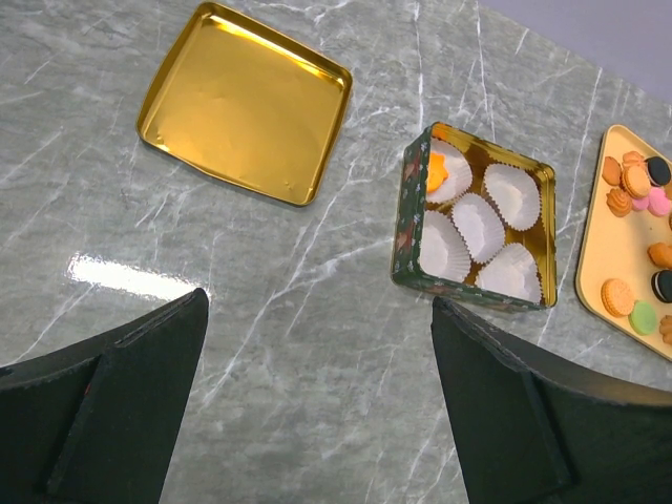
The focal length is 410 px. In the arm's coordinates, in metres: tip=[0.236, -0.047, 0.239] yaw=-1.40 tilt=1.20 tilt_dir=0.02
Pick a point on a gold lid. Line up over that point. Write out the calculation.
Gold lid: at (248, 100)
Where the gripper would land: (230, 344)
Gap right in the image ~ -0.005 m (as if seen from straight overhead; perspective puts the point's pixel right of the landing spot)
Gap up in the image ~ 0.243 m
Image right, in the arm's axes = (cos(yaw), sin(yaw)) = (cos(-1.40), sin(-1.40)) = (0.170, -0.985)
Image up, in the arm's axes = (-sin(yaw), cos(yaw)) = (0.985, 0.170)
Move = gap right * image right + gap up * image up = -0.005 * (0.170, -0.985) + 0.243 * (0.985, 0.170) = (0.239, 0.046) m
New position = tip + move = (0.236, -0.047) + (0.239, 0.046) = (0.475, -0.001) m
Length of the move = sqrt(0.239**2 + 0.046**2) = 0.243 m
Already lined up (within 0.02 m)? 0.243 >= 0.02, so no
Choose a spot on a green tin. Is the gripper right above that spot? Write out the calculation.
Green tin: at (413, 226)
Where the gripper would land: (230, 344)
Gap right in the image ~ 0.159 m
Gap up in the image ~ 0.118 m
Image right, in the arm's axes = (cos(yaw), sin(yaw)) = (cos(-1.40), sin(-1.40)) = (0.170, -0.985)
Image up, in the arm's axes = (-sin(yaw), cos(yaw)) = (0.985, 0.170)
Move = gap right * image right + gap up * image up = 0.159 * (0.170, -0.985) + 0.118 * (0.985, 0.170) = (0.143, -0.137) m
New position = tip + move = (0.236, -0.047) + (0.143, -0.137) = (0.379, -0.184) m
Length of the move = sqrt(0.143**2 + (-0.137)**2) = 0.198 m
Lined up (within 0.02 m)? 0.198 >= 0.02, so no
